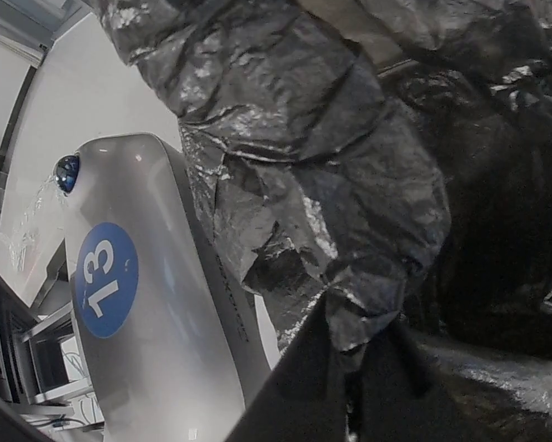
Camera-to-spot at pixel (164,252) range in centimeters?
About 24.3 cm
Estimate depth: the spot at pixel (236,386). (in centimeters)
About 21.4 cm
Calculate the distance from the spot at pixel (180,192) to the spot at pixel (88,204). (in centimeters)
About 10.5 cm
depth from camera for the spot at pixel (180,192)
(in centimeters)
About 27.0 cm
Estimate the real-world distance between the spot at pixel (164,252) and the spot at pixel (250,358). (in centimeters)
About 11.0 cm
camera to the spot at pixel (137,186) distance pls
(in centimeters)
About 26.8 cm
